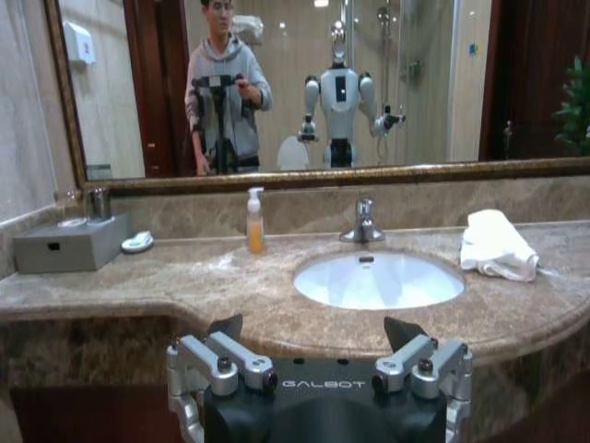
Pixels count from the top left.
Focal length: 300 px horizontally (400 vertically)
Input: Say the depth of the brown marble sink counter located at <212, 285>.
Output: 68.6 cm
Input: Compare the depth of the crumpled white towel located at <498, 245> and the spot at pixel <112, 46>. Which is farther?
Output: the spot at pixel <112, 46>
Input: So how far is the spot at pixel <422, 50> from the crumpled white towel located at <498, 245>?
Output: 240.8 cm
